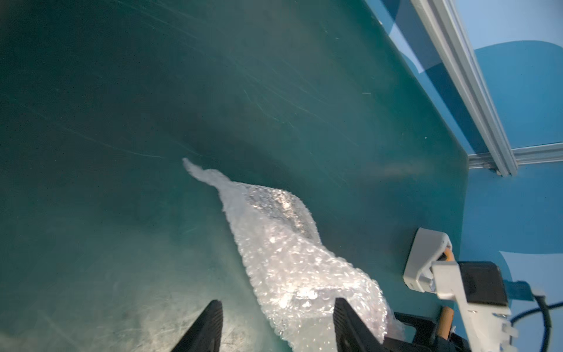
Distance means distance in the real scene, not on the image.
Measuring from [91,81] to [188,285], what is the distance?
0.534 feet

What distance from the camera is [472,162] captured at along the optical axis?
1.963 ft

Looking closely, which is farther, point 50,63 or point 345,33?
point 345,33

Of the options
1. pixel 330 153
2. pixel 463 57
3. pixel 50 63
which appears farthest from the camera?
pixel 463 57

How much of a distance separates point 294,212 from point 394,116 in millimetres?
274

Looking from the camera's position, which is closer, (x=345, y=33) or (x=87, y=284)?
(x=87, y=284)

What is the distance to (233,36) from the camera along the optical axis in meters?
0.194

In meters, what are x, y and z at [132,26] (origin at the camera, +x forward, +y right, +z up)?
(0.152, -0.113, 0.112)

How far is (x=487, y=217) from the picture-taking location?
0.548 m

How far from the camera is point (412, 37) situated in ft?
1.150

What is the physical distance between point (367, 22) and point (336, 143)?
0.204m

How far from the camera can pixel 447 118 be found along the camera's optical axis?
0.485 meters

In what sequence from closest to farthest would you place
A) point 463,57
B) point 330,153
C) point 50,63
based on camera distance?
point 50,63
point 330,153
point 463,57

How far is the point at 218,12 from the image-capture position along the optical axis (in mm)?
187

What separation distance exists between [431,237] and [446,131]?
0.931 feet

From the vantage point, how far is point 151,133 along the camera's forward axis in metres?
0.157

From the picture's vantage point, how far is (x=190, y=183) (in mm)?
172

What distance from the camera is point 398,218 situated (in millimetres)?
366

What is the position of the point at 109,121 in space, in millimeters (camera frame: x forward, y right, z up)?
(143, -124, 41)

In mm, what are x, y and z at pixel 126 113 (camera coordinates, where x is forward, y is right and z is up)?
(149, -116, 48)

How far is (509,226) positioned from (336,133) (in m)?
0.608

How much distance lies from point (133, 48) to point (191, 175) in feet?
0.329

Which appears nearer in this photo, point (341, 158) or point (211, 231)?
point (211, 231)
